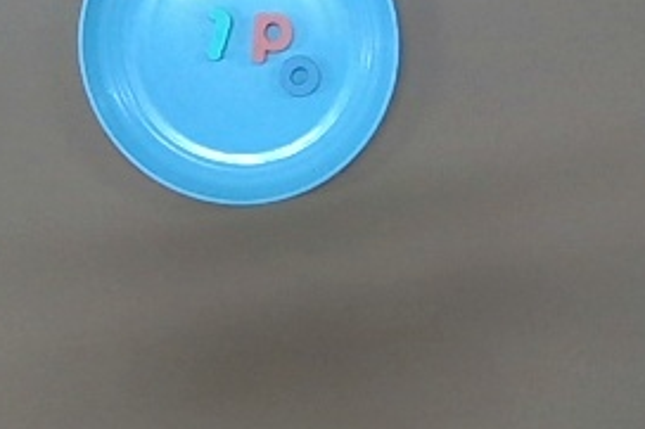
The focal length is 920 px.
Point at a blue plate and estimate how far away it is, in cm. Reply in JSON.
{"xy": [240, 31], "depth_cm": 58.3}
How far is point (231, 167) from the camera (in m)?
0.596
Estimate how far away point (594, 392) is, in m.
0.638
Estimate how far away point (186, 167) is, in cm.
59.3
